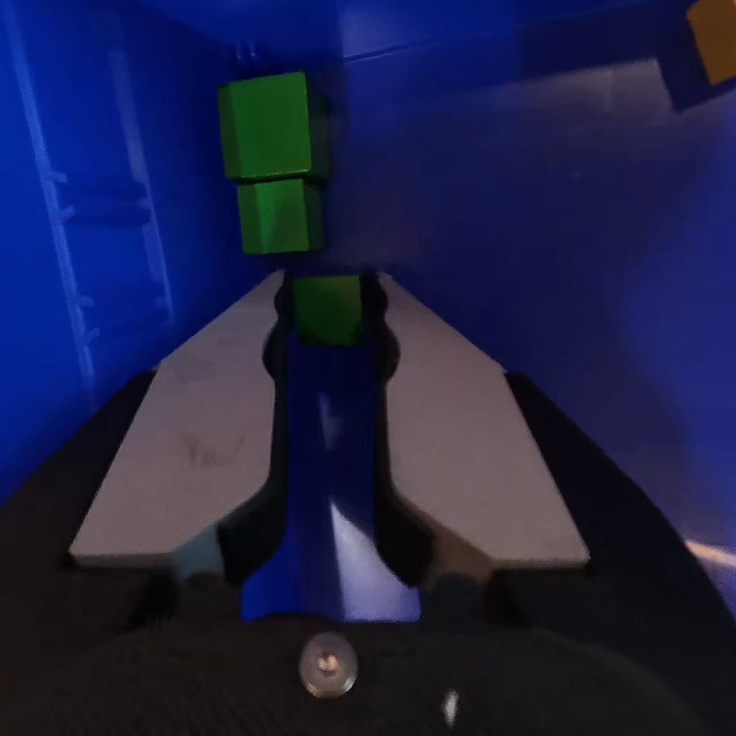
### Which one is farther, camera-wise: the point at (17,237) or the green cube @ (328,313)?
the green cube @ (328,313)

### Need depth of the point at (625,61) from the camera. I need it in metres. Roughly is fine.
0.13 metres

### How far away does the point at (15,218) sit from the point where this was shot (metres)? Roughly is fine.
0.08 metres

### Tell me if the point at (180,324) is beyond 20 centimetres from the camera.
no

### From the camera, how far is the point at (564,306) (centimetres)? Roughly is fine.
15 centimetres

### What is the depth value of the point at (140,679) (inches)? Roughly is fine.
2 inches

